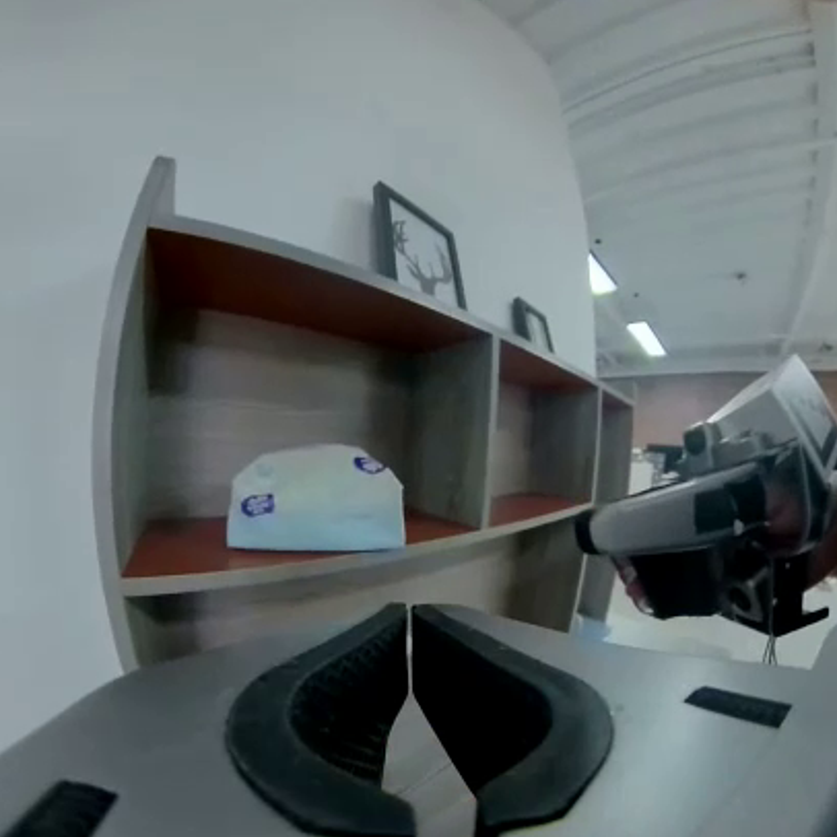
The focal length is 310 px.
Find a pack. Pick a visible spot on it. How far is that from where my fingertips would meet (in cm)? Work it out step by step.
Where the fingertips would meet: at (422, 597), depth ≈ 11.0 cm
Pack: at (316, 499), depth ≈ 21.5 cm
Forward = object depth - fingertip depth = 21.5 - 11.0 = 10.5 cm
Right of the fingertips ≈ -6.8 cm
Down from the fingertips ≈ -2.1 cm
Total distance = √(forward² + right² + down²) = √(10.5² + (-6.8)² + (-2.1)²) = 12.7 cm
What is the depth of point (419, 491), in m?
0.395
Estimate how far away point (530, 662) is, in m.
0.065
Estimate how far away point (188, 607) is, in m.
0.261
